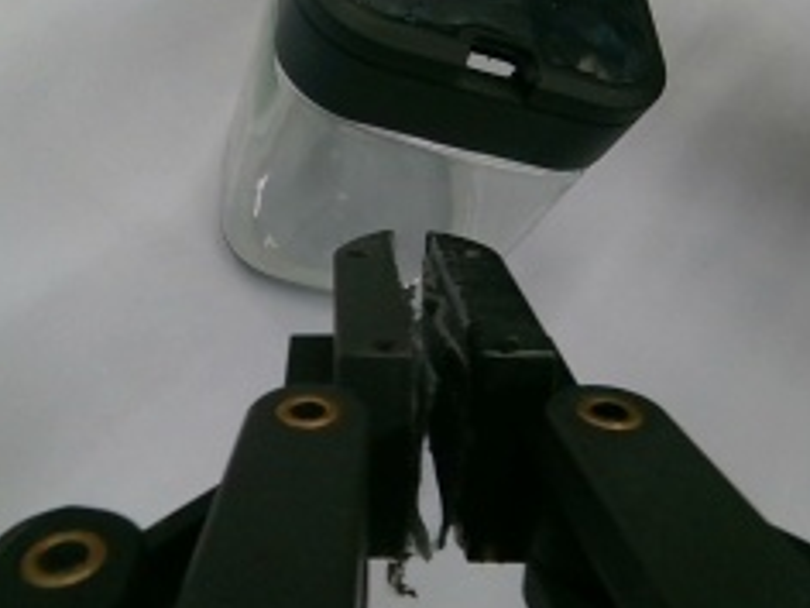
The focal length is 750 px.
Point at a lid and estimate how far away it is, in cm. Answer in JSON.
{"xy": [465, 29], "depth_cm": 13.3}
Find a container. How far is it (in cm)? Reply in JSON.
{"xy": [454, 77], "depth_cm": 13.2}
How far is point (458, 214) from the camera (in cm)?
16.7
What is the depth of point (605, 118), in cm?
13.6
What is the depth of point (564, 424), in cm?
6.9
